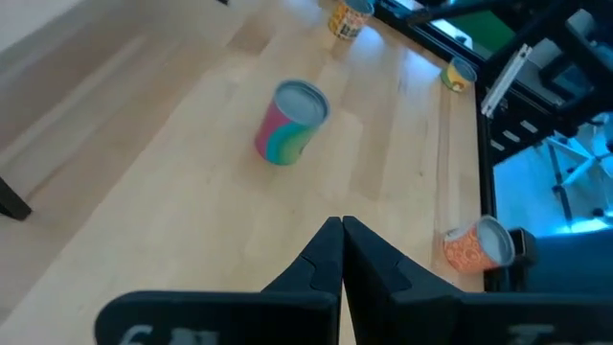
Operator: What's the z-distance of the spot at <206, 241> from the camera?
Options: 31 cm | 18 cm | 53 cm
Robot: 31 cm
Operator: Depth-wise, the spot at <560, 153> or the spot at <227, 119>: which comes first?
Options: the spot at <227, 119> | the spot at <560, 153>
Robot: the spot at <227, 119>
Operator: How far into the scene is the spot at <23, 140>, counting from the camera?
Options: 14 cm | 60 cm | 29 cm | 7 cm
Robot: 29 cm
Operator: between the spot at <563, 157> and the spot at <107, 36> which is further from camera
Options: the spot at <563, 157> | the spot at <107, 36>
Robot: the spot at <563, 157>
